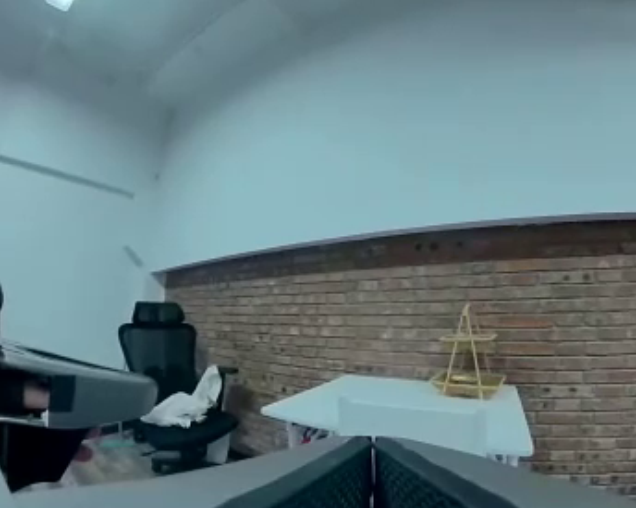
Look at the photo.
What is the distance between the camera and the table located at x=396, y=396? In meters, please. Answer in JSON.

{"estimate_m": 0.91}

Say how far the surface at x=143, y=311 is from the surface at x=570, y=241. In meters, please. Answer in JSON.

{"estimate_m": 2.33}

